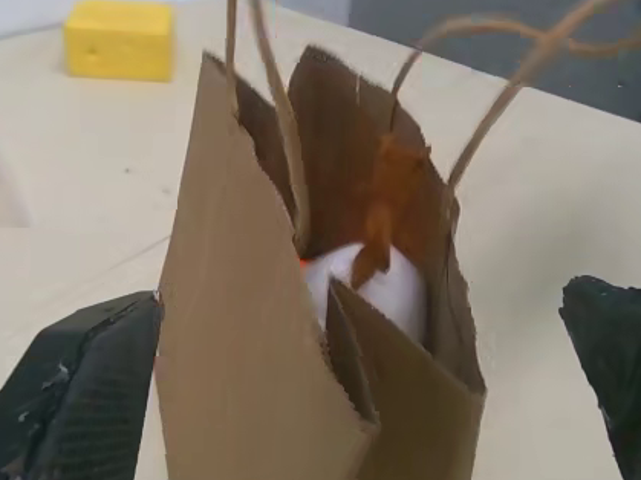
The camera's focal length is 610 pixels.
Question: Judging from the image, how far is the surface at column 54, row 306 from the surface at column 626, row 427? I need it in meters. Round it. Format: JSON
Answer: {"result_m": 0.32}

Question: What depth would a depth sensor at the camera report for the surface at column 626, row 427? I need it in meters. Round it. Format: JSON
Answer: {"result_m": 0.08}

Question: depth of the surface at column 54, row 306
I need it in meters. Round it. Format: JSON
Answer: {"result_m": 0.34}

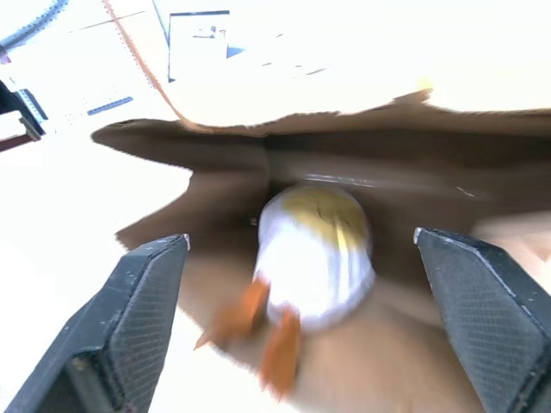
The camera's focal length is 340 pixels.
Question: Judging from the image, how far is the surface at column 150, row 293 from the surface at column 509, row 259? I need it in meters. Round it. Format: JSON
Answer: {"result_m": 0.08}

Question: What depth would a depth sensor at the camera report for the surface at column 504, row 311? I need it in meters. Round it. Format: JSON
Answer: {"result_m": 0.07}

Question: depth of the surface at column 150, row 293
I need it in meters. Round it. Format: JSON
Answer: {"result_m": 0.07}

